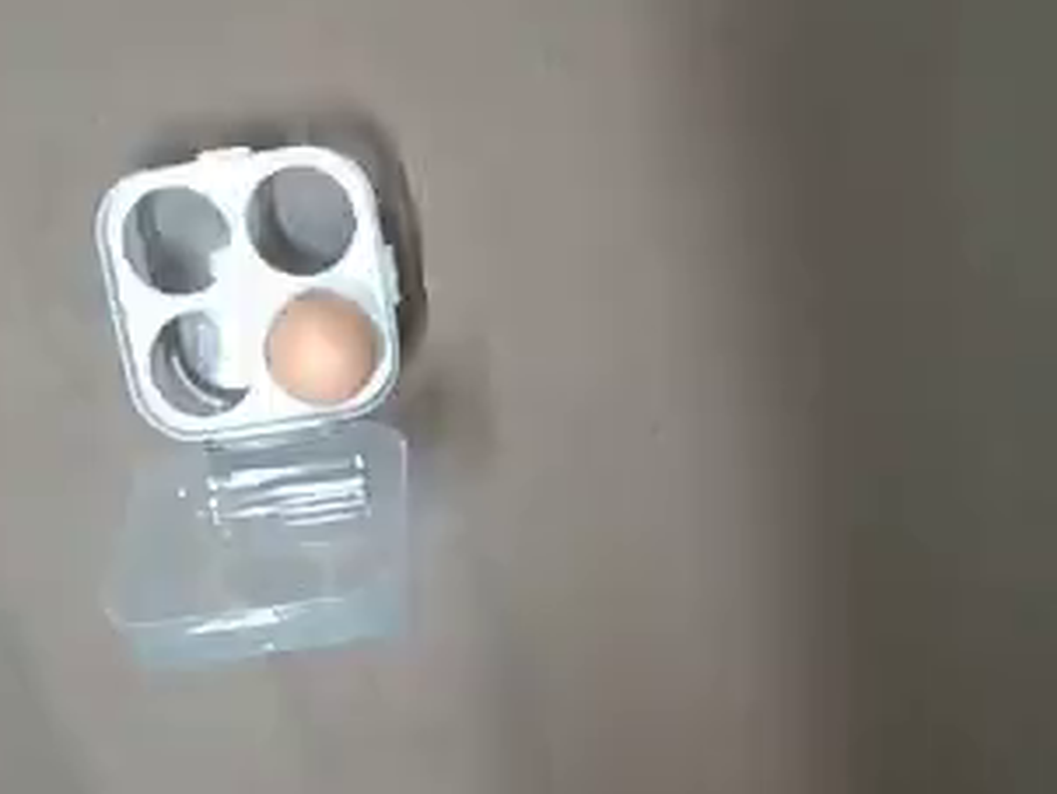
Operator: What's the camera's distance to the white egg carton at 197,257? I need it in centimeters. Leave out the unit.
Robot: 51.7
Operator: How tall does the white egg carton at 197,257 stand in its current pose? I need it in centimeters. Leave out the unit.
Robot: 2.9
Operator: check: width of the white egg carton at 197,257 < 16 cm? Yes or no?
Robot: yes
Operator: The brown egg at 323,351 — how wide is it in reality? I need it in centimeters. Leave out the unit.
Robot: 3.7
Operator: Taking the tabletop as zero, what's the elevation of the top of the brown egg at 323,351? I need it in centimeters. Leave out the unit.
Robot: 5.4
